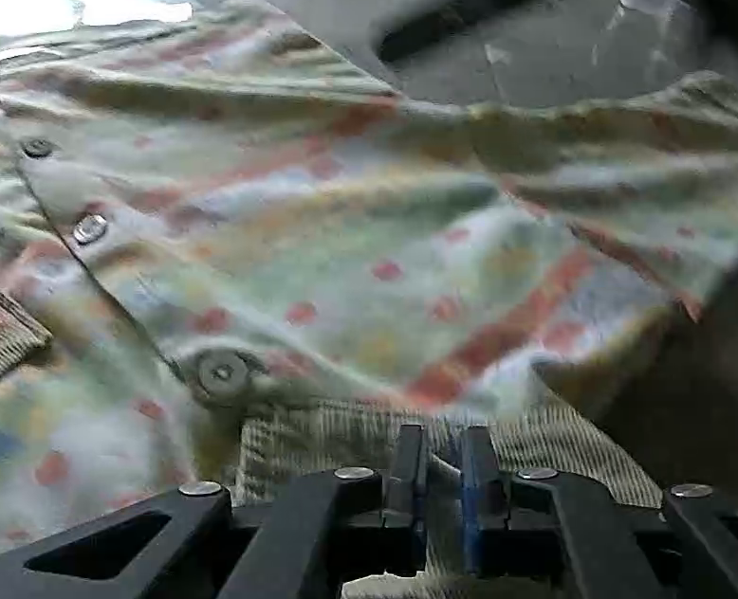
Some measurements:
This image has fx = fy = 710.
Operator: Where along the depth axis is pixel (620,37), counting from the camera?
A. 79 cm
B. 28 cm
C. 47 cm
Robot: C
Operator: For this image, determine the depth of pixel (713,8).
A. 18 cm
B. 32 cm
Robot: A
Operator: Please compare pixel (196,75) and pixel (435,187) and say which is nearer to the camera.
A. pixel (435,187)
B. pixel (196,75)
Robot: A
